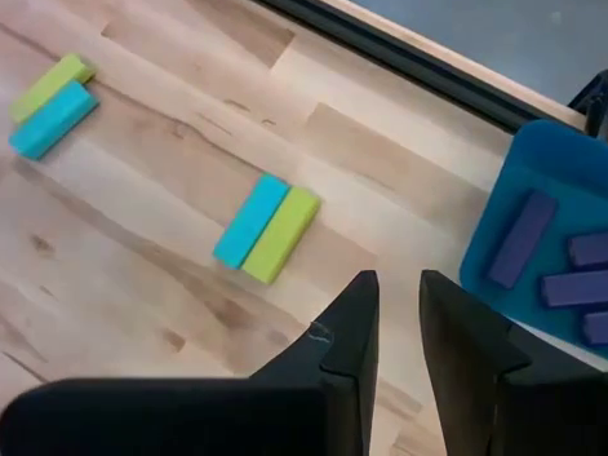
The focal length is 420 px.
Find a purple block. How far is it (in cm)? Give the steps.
Pixel: (537, 215)
Edges: (499, 282), (546, 195)
Apparent size = sqrt((546 - 499)^2 + (282 - 195)^2) = 99 px
Actual size: about 7.5 cm
Depth = focal length * actual size / apparent size = 420 * 7.5 / 99 = 31.8 cm
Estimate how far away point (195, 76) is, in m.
0.369
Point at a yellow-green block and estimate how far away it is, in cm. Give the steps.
Pixel: (287, 225)
Edges: (254, 277), (309, 191)
Apparent size = sqrt((309 - 254)^2 + (277 - 191)^2) = 102 px
Actual size: about 7.7 cm
Depth = focal length * actual size / apparent size = 420 * 7.7 / 102 = 31.7 cm
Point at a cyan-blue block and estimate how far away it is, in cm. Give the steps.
Pixel: (69, 106)
Edges: (18, 152), (85, 90)
Apparent size = sqrt((85 - 18)^2 + (152 - 90)^2) = 91 px
Actual size: about 7.6 cm
Depth = focal length * actual size / apparent size = 420 * 7.6 / 91 = 35.1 cm
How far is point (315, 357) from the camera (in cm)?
6.3
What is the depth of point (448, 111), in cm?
34.6
